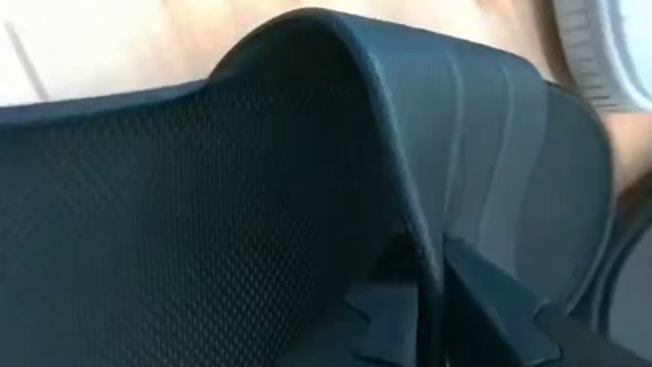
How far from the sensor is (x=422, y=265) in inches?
3.40

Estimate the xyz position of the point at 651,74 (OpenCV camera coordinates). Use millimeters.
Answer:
(108, -36, 160)

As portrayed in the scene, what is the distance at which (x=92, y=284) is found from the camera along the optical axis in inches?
4.97

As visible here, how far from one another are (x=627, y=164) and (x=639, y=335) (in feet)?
0.219

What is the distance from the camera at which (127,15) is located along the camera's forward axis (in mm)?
131

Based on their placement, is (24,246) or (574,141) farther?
(574,141)

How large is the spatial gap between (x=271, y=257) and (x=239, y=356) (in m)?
0.026

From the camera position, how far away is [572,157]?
0.565ft

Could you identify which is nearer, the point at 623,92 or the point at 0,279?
the point at 0,279

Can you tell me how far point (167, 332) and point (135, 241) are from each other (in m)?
0.023

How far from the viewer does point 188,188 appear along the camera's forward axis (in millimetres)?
131

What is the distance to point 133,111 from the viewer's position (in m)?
0.127

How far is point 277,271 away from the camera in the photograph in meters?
0.136

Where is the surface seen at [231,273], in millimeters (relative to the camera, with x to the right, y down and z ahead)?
(-23, 22, 134)

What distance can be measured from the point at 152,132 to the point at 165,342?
0.050 m

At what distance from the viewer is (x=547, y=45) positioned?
179mm

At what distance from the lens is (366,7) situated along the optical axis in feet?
0.501

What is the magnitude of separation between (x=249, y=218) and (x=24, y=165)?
0.049 metres

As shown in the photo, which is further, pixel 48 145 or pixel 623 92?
pixel 623 92

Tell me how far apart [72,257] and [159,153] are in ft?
0.097

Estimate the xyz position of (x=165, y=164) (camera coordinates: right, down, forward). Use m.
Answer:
(-0.037, -0.005, 0.129)
